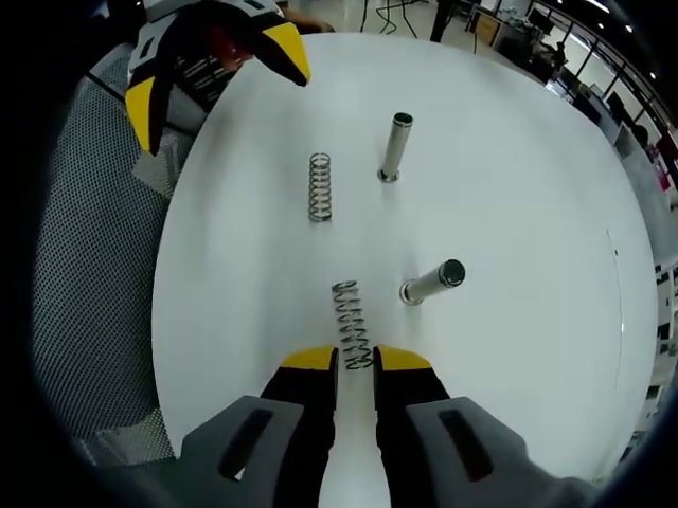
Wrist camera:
The width of the spring at [356, 349] is 0.015 meters.
The distance from the camera to the spring at [356, 349] is 0.125 meters.
